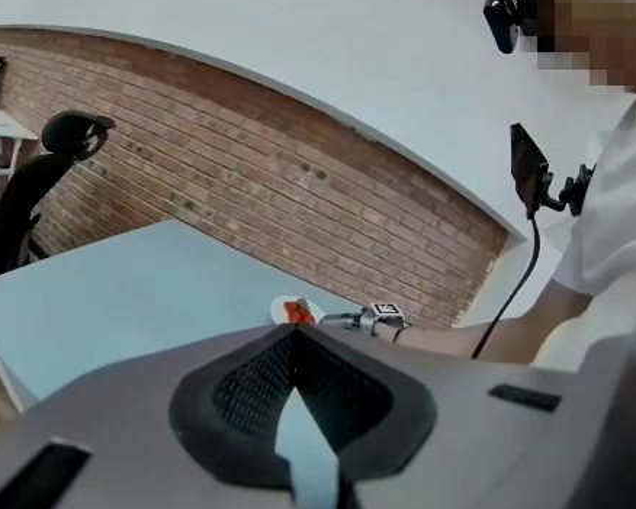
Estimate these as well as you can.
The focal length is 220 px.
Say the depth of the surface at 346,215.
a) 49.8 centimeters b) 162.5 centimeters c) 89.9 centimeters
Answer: c
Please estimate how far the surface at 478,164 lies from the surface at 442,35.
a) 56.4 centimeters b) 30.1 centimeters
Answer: a
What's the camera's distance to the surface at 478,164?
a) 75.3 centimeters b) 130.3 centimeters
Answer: a
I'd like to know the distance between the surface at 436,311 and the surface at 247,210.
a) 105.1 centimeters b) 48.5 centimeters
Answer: a
